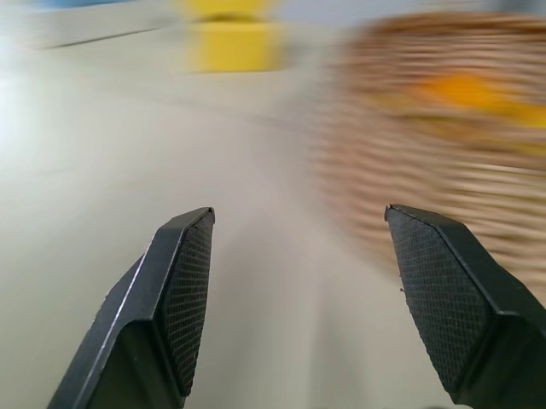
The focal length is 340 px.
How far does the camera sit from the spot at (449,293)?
Looks like 6.9 cm.
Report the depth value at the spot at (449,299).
I'd say 6.9 cm.
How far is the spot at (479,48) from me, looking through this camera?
Roughly 26.3 cm.
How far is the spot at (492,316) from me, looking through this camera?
Somewhere near 5.8 cm.
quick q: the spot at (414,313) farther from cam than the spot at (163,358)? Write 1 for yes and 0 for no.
1
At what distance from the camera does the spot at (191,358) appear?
About 7.4 cm from the camera.
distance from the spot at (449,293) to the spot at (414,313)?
It comes to 1.9 cm.
